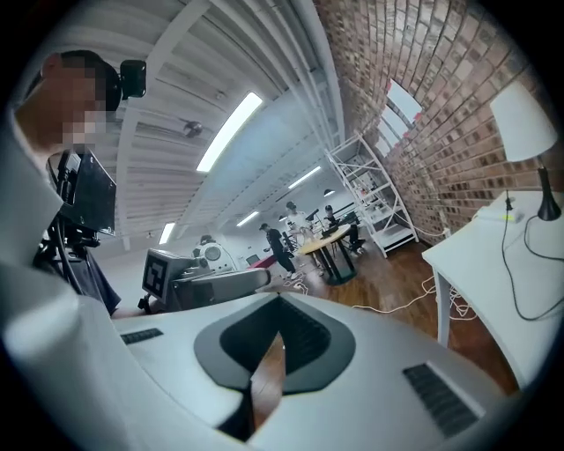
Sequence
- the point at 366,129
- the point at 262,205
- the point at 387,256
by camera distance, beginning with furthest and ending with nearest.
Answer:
the point at 262,205
the point at 387,256
the point at 366,129

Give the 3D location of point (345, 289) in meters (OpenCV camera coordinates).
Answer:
(0.887, 0.904, 1.621)

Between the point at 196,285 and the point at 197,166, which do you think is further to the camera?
the point at 197,166

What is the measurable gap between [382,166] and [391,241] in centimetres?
116.2

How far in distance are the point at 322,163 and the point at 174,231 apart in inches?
215.87

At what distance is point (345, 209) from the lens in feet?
13.907

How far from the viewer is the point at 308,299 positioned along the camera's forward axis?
9.4 centimetres

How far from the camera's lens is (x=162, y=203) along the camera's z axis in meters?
2.403

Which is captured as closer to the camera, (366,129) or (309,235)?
(366,129)

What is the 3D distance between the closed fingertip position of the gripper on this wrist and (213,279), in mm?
88

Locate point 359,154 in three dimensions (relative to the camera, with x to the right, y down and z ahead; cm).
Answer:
(165.0, -145.3, 233.9)

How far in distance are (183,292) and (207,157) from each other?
1755mm

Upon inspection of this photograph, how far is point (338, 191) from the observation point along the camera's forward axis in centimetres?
435.8

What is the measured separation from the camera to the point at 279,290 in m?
2.755

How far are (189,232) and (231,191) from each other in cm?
224.5

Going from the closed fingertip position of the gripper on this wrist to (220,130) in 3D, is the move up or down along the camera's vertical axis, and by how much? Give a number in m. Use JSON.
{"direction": "up", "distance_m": 1.056}

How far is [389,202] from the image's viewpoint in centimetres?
213.2

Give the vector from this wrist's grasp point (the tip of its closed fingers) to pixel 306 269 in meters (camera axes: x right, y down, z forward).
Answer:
(0.643, 1.099, 3.082)

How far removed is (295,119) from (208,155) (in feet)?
6.176

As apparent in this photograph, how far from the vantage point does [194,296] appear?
0.460 ft

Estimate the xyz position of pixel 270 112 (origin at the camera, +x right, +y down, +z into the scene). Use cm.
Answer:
(-17.8, -185.5, 180.9)

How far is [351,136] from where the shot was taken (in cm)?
208.4

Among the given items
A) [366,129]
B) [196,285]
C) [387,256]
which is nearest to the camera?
[196,285]

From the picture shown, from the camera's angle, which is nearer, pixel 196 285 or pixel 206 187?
pixel 196 285

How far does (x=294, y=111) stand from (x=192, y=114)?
67.35 inches

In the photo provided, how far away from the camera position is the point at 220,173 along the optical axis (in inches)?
105.60

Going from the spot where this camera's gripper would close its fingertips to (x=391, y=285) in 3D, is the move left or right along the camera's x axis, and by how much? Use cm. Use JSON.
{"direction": "right", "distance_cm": 123.5}
